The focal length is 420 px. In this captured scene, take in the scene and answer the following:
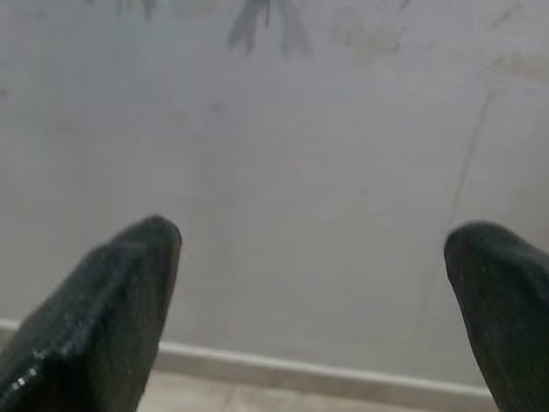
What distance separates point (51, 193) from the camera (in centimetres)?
86.7

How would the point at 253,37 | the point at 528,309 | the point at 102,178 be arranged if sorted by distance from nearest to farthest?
the point at 528,309 < the point at 253,37 < the point at 102,178

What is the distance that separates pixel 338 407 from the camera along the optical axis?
3.261 ft

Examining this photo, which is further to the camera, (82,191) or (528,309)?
(82,191)

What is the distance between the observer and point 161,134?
81.2cm

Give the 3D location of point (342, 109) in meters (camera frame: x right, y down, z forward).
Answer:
(0.125, -0.178, 0.767)

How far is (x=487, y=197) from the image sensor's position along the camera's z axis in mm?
813

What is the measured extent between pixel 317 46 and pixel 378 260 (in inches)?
17.41

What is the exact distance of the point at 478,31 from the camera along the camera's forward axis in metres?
0.69

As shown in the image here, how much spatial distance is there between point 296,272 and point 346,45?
1.506 ft

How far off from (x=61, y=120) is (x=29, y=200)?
0.19 metres

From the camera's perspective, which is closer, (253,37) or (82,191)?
(253,37)

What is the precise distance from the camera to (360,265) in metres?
0.88

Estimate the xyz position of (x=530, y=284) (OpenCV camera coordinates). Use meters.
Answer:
(0.043, 0.013, 0.070)

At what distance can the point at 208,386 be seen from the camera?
3.309ft

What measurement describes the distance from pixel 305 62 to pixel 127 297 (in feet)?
2.36

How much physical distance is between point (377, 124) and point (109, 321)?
2.504 ft

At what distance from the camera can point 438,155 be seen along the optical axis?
0.79 m

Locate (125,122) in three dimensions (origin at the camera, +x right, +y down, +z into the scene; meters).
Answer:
(-0.290, -0.162, 0.812)

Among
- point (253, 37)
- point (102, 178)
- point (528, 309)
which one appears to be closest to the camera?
point (528, 309)

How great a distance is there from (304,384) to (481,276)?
1.02 meters

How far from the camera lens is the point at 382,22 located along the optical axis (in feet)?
2.27

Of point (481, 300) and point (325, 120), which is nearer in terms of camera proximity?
point (481, 300)
